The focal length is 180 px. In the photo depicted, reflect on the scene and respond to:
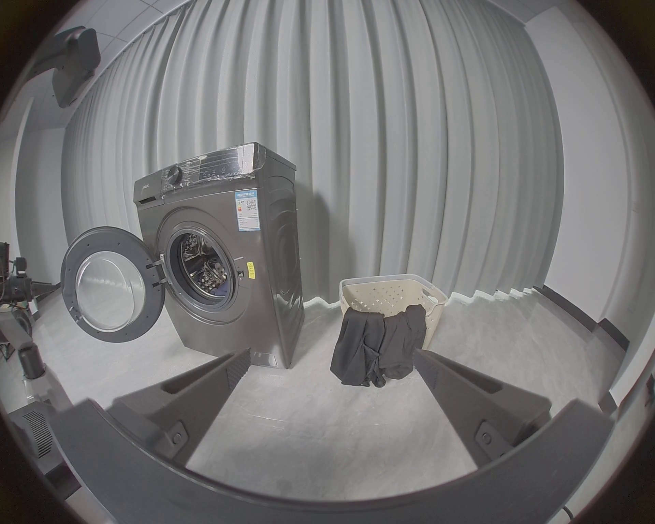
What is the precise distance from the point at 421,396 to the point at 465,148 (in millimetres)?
1283

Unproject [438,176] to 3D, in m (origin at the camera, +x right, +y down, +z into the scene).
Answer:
(0.618, -0.477, 0.831)

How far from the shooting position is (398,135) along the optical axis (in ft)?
2.587

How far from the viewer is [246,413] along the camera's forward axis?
0.482 m

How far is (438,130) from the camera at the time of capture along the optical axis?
0.740 m

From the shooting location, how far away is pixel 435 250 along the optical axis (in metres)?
0.995

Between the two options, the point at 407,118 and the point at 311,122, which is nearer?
the point at 407,118

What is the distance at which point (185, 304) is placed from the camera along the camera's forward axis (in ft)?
1.986

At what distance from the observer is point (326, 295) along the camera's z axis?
3.726 ft

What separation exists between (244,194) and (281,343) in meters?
0.523

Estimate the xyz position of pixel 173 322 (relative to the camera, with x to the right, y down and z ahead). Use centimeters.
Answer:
(-74.1, 29.3, 65.7)

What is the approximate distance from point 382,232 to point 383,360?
71.8 centimetres

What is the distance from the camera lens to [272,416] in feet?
1.594

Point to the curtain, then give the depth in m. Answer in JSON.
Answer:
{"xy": [409, 171], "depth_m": 0.834}

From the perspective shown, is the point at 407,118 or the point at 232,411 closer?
the point at 232,411

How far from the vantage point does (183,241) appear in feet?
1.935

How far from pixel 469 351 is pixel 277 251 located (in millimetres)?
1014

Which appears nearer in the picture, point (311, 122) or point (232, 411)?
point (232, 411)
